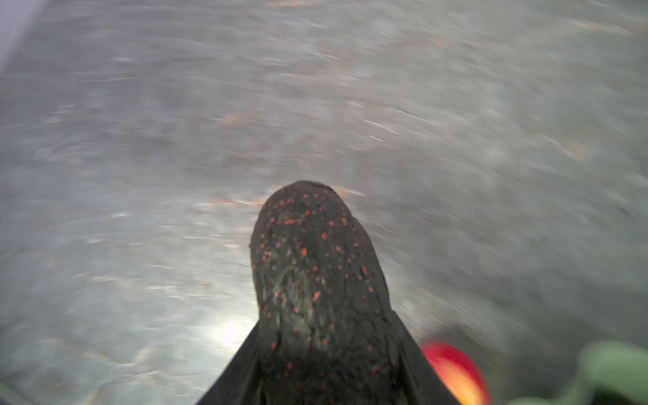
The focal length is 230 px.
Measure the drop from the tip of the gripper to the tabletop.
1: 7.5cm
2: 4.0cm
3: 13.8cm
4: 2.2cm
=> 3
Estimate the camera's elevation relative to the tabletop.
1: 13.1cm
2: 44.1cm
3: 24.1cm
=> 3
